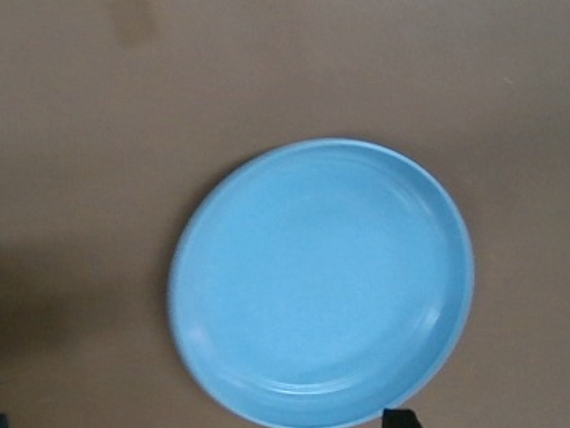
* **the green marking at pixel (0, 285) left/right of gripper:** Not in this picture.
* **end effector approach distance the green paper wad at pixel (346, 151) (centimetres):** Not visible.
